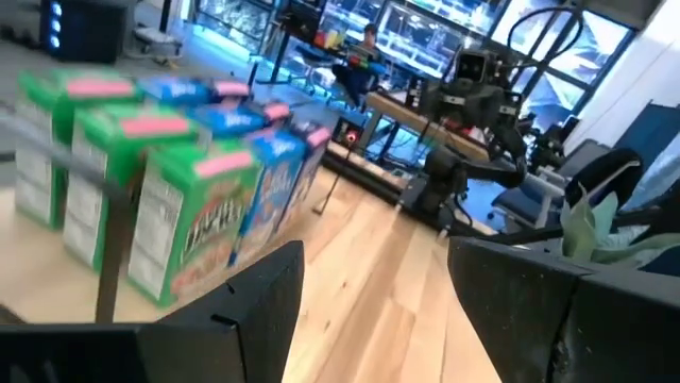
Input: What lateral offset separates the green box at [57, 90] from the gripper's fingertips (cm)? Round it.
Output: left 21
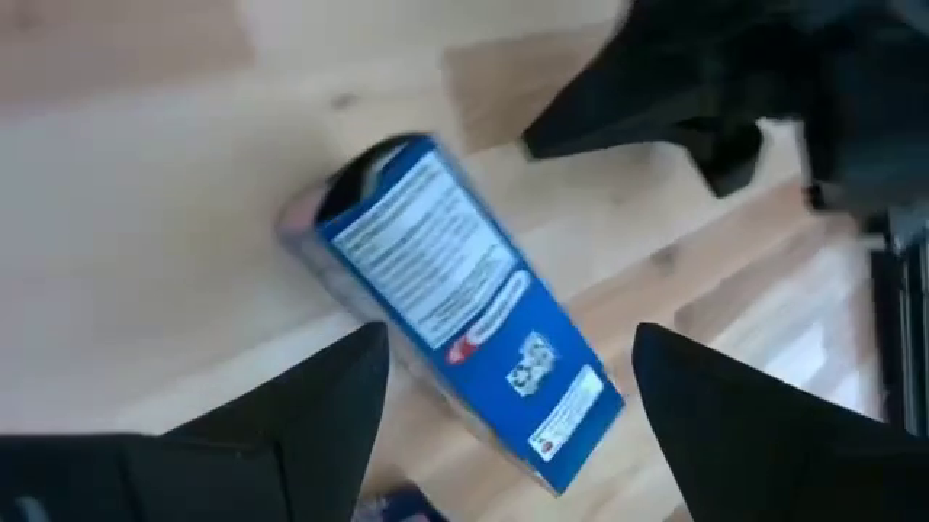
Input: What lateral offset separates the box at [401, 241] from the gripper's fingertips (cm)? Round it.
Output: left 3
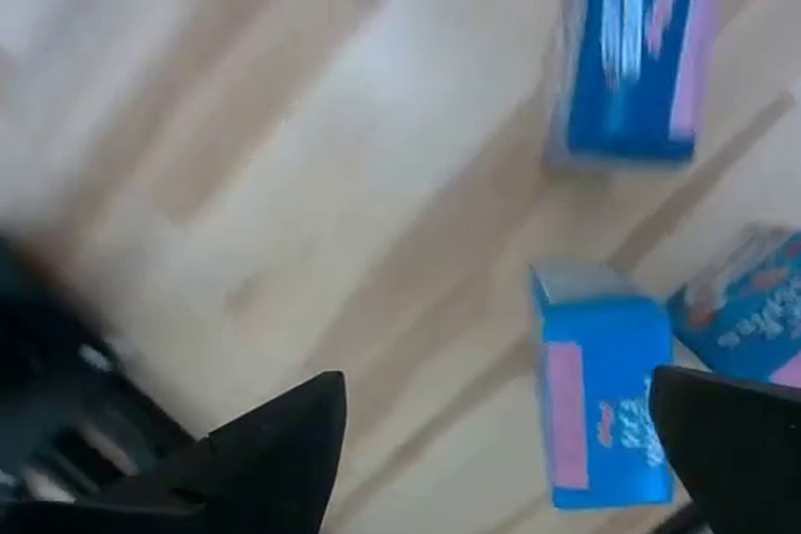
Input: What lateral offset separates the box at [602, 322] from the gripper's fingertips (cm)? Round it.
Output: right 4
